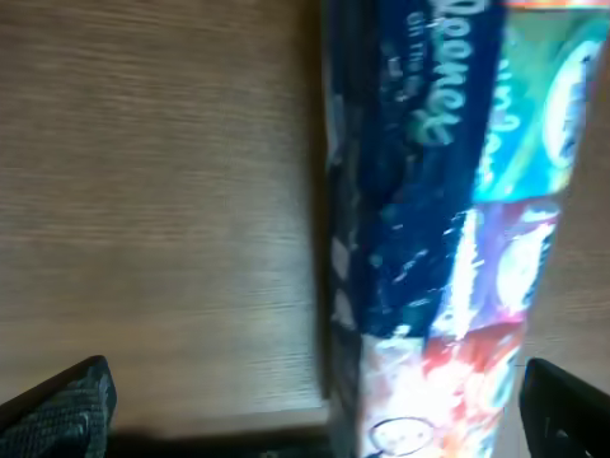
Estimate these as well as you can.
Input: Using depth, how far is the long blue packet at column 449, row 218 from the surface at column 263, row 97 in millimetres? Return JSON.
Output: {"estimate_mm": 85}
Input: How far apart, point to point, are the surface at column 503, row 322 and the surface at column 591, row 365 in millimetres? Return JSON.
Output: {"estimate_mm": 181}
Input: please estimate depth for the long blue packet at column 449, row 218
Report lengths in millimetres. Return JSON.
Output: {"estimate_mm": 124}
